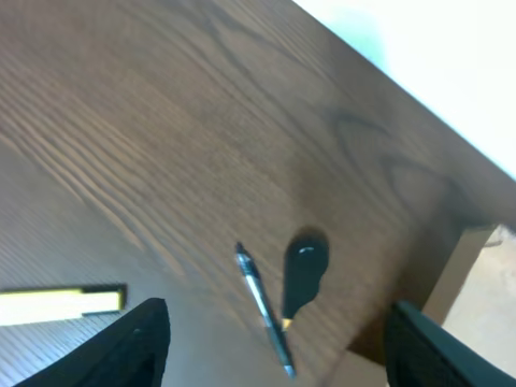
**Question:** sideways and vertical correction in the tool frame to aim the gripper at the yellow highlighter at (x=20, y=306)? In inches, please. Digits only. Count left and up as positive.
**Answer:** (8.8, -6.0)

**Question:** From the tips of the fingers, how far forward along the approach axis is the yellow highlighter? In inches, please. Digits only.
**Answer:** 6.3

